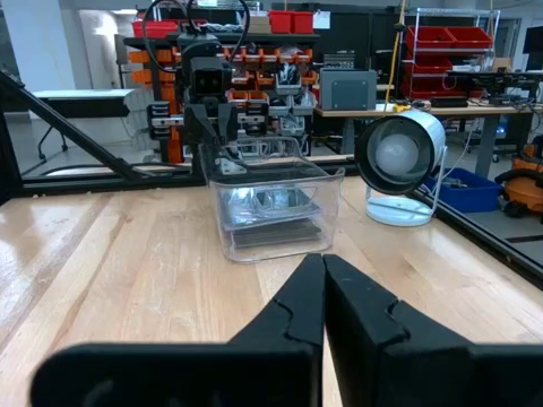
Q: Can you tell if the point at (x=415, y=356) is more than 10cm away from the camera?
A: No.
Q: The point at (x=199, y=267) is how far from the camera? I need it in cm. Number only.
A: 45.0
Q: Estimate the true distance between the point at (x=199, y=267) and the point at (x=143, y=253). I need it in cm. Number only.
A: 8.8
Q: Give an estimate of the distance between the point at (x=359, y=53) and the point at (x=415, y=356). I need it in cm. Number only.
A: 393.6
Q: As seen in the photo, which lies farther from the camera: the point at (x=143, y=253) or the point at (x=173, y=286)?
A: point at (x=143, y=253)
